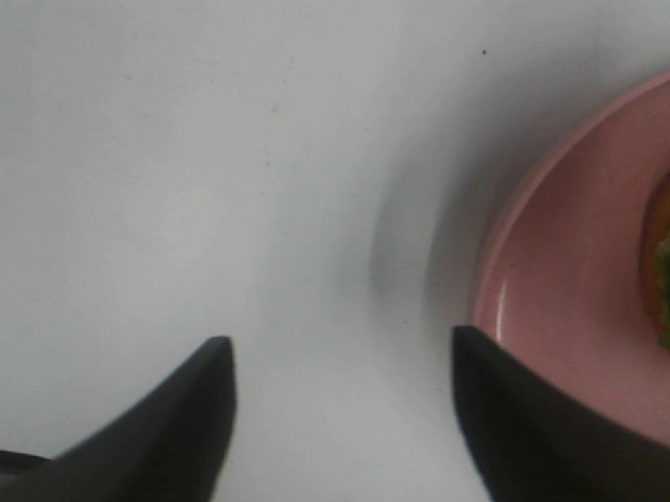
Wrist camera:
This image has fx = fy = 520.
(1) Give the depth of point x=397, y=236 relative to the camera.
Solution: 0.218m.
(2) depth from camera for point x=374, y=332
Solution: 0.221m.
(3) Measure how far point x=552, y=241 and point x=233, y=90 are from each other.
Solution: 0.140m.
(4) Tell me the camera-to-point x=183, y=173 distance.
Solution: 0.207m.
